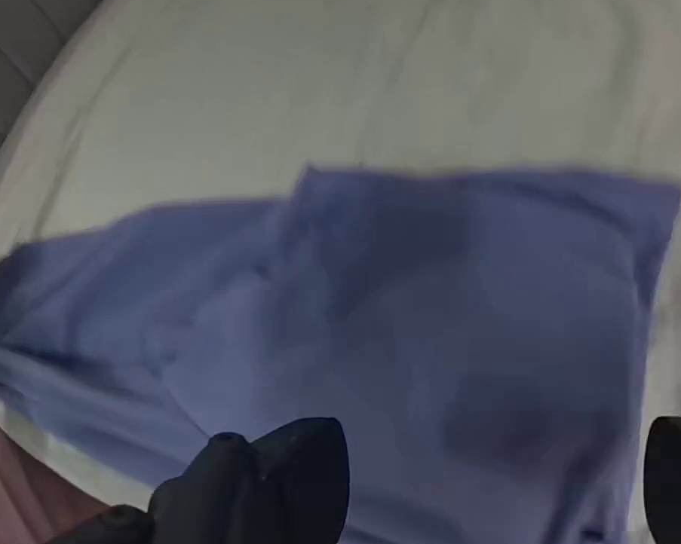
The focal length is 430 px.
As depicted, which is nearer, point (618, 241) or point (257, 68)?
point (618, 241)

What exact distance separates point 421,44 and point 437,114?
0.07 metres

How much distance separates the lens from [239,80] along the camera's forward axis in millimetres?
359

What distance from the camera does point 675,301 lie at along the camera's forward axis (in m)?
0.15

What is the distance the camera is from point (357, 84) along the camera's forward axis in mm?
288

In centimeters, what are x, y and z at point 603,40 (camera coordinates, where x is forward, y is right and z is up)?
(21.4, 16.2, 15.5)

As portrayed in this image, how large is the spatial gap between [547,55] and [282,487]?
272 millimetres

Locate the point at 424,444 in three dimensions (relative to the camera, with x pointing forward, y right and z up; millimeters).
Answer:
(168, 31, -72)

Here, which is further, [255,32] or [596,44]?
[255,32]

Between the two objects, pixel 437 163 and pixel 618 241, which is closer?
pixel 618 241

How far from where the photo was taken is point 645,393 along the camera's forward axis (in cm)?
14.4

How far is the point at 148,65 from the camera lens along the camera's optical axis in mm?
481

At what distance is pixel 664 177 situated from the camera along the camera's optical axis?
6.65 inches

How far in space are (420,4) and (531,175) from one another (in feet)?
0.65

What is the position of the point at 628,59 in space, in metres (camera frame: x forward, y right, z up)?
(0.201, 0.171, 0.135)

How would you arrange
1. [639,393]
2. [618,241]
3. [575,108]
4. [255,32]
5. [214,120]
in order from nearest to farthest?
[639,393]
[618,241]
[575,108]
[214,120]
[255,32]

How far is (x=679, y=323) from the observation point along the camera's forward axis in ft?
0.48

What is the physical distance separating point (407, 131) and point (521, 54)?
0.306ft

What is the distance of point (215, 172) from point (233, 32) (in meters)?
0.20

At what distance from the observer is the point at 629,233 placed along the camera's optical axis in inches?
6.41

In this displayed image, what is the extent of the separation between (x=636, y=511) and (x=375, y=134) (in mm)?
249

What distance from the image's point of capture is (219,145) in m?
0.33

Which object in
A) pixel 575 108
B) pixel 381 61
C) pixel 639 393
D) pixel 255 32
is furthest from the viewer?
pixel 255 32
